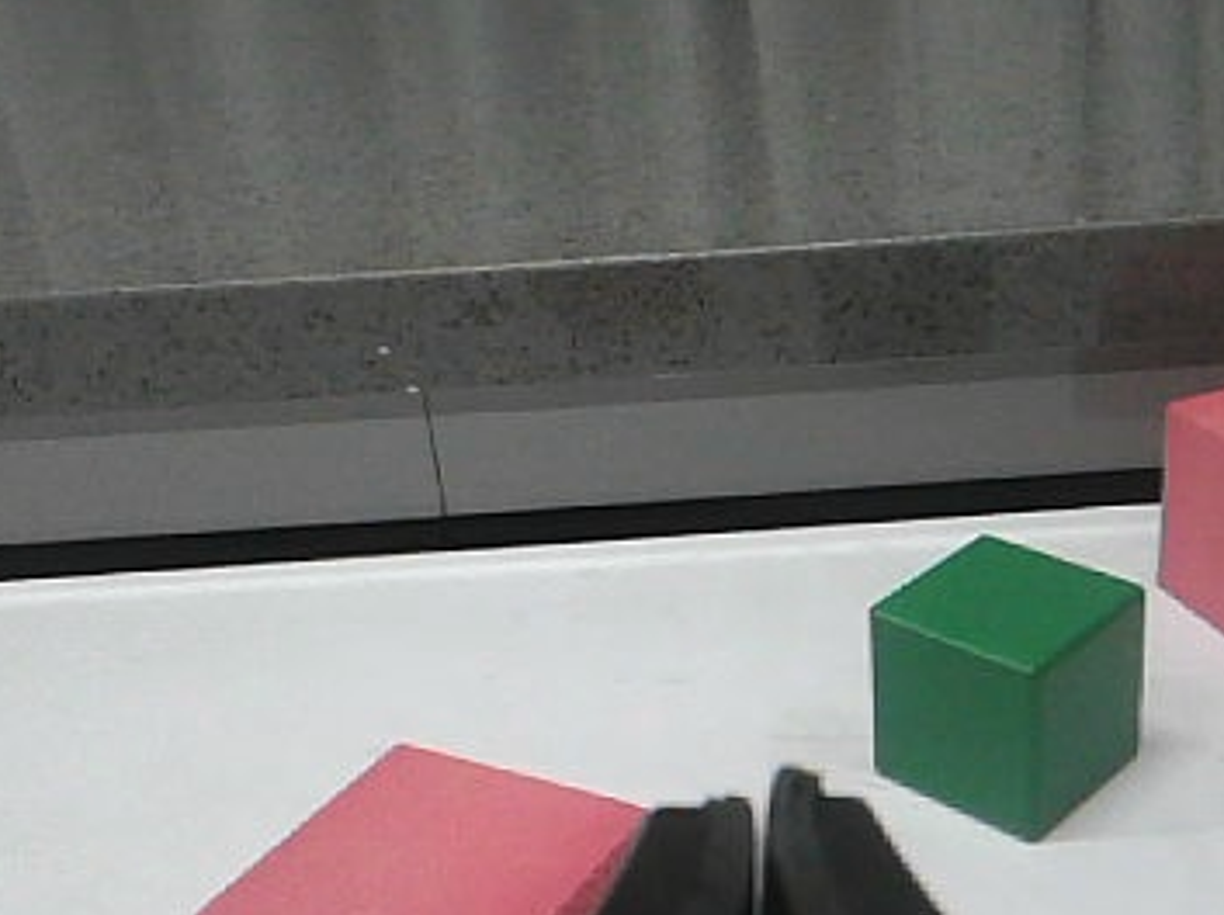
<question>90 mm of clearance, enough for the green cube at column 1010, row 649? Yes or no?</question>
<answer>yes</answer>
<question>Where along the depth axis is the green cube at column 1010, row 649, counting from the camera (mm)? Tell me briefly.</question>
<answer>About 382 mm from the camera.</answer>
